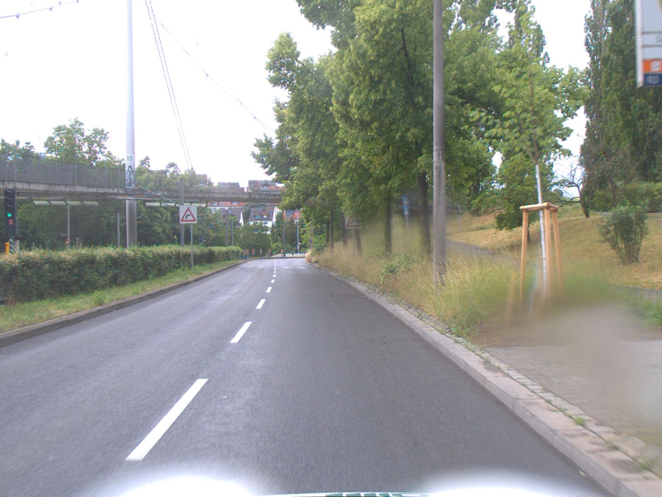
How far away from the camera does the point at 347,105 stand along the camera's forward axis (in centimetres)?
1957

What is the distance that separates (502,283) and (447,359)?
5.65 meters

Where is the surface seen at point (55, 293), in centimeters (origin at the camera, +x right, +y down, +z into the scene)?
(-743, 116, 1817)

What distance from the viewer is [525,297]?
1110cm

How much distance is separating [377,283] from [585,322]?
12079mm

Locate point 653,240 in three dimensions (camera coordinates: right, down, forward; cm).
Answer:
(1214, -28, 2490)

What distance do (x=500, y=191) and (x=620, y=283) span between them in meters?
21.6

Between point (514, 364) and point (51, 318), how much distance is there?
888cm

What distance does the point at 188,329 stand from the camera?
12.4 metres

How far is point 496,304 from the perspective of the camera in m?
12.9

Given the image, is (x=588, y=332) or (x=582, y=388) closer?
(x=582, y=388)

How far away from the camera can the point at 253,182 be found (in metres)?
53.4

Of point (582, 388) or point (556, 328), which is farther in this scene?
point (556, 328)

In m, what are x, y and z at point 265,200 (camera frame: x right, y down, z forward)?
(-5.44, -3.83, 56.02)

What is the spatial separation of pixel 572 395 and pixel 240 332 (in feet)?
22.5

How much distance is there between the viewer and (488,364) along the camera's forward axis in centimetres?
813

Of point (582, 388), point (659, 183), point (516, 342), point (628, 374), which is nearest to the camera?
point (582, 388)

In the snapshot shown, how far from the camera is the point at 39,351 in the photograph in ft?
32.0

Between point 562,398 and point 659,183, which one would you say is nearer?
point 562,398

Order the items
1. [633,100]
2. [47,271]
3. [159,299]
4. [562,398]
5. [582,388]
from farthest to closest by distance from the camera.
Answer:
[633,100] > [159,299] > [47,271] > [582,388] > [562,398]

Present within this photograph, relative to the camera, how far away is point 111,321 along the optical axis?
528 inches

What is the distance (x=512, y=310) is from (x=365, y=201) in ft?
59.2

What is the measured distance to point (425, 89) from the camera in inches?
690
